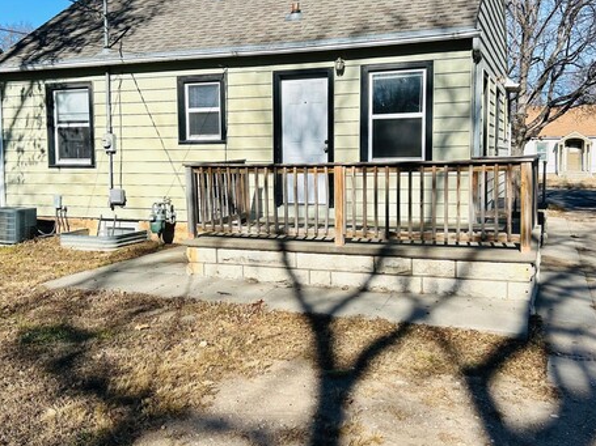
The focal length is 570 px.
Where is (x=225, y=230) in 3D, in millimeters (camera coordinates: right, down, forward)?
(-879, 94, 6911)

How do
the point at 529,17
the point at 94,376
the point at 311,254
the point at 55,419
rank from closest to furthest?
the point at 55,419 → the point at 94,376 → the point at 311,254 → the point at 529,17

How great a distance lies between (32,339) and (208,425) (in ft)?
7.15

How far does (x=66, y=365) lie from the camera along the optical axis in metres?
4.06

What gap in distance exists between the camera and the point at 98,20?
1045cm

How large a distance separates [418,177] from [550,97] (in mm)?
12741

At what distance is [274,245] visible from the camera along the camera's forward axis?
6.48 m

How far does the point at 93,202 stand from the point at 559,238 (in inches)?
332

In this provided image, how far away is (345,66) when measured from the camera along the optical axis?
797 cm

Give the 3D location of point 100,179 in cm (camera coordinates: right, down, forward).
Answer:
(-338, -74, 959)

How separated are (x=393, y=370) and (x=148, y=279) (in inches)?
142

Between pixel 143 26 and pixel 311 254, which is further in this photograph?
pixel 143 26

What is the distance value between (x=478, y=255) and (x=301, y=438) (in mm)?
3208

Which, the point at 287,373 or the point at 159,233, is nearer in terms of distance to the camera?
the point at 287,373

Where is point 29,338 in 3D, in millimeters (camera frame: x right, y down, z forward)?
(-2213, 949, 4637)

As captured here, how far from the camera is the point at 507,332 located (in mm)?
4755

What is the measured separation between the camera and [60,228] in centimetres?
994

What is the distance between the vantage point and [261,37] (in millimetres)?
8449

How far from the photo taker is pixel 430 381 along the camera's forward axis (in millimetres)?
3908

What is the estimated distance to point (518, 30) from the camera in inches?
725

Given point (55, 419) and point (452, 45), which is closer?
point (55, 419)

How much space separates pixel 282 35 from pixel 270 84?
72 cm

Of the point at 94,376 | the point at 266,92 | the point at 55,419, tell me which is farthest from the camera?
the point at 266,92
